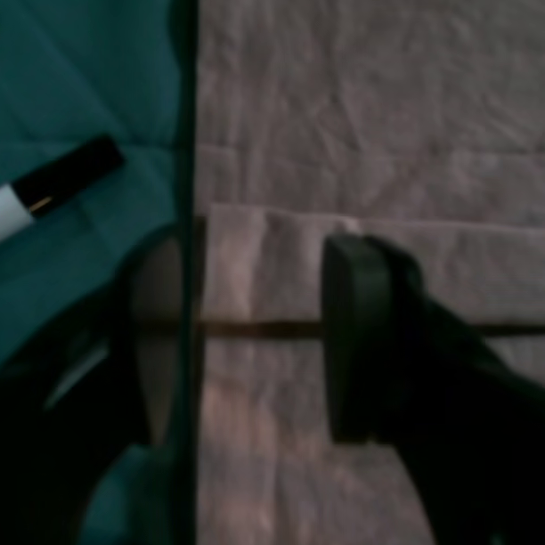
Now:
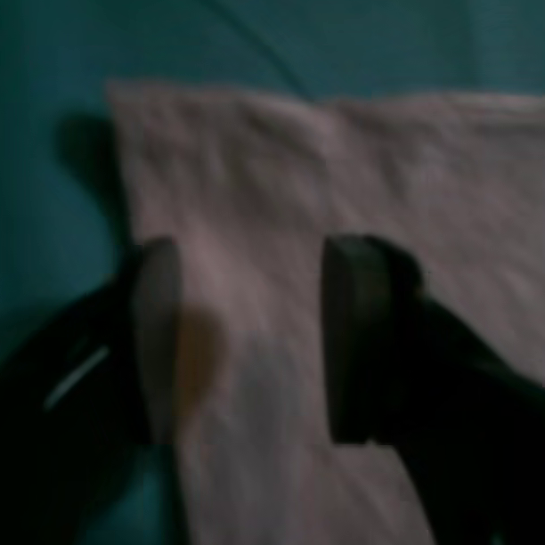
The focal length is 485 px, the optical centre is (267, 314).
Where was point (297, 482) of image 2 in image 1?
[268, 111]
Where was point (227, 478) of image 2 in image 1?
[221, 98]
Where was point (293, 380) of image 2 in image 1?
[275, 46]
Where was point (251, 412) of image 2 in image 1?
[243, 61]
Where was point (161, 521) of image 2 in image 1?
[173, 116]
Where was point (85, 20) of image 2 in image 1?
out of view
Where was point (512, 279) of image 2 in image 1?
[442, 12]
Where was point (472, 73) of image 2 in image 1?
out of view
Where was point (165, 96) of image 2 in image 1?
out of view
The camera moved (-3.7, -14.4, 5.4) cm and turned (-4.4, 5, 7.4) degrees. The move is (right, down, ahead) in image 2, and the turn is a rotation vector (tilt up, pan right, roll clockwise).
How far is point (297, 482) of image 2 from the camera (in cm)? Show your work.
Same point in image 1: (268, 111)
Lens distortion: small
Corrected for the turn = (268, 111) rotated by (4.4, -5, -7.4) degrees = (195, 69)
Shift in y = 69 - 482 = -413 px
Pixels from centre = 69 - 314 = -245 px
Depth = (focal length * move down - pixels from centre * move ahead) / shift = (485 * (-14.4) - (-245) * 5.4) / (-413) = (-6984 - (-1323)) / (-413) = -5661 / (-413) = 13.7 cm
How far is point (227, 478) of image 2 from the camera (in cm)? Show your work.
Same point in image 1: (221, 98)
Lens distortion: small
Corrected for the turn = (221, 98) rotated by (4.4, -5, -7.4) degrees = (144, 59)
Shift in y = 59 - 478 = -419 px
Pixels from centre = 59 - 314 = -255 px
Depth = (focal length * move down - pixels from centre * move ahead) / shift = (485 * (-14.4) - (-255) * 5.4) / (-419) = (-6984 - (-1377)) / (-419) = -5607 / (-419) = 13.4 cm
